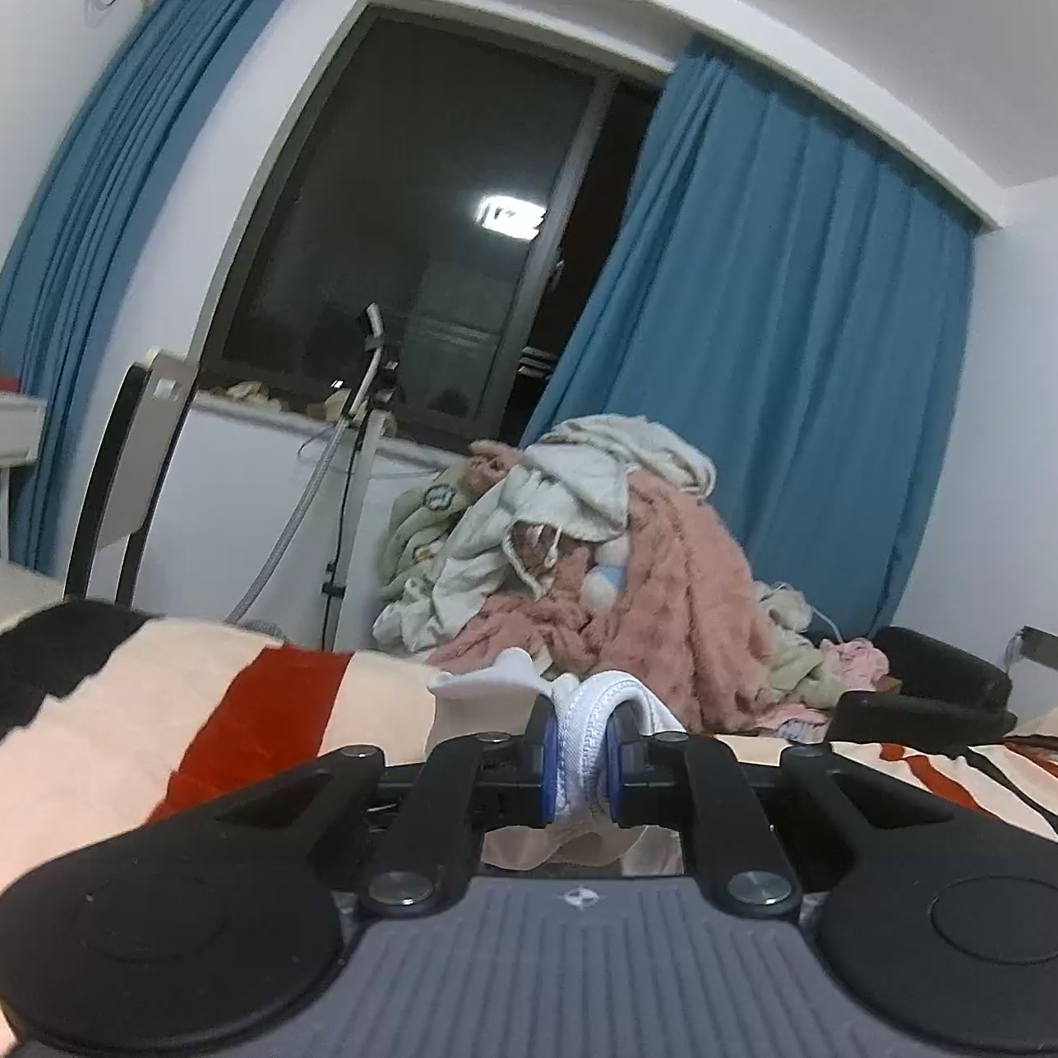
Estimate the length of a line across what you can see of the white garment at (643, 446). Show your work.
Physical size ≈ 38.3 cm
Opposite edges: (563, 421), (715, 470)
Size in pixels = sqrt((715 - 563)^2 + (470 - 421)^2) = 160 px
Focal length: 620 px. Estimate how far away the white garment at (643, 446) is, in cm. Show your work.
Depth = focal length * physical size / size in pixels = 620 * 38.3 / 160 = 148.4 cm
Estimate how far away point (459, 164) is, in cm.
155.9
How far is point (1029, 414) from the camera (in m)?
1.621
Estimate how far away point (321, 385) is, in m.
1.577
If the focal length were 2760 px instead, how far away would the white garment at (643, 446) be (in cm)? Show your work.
Depth = focal length * physical size / size in pixels = 2760 * 38.3 / 160 = 660.7 cm
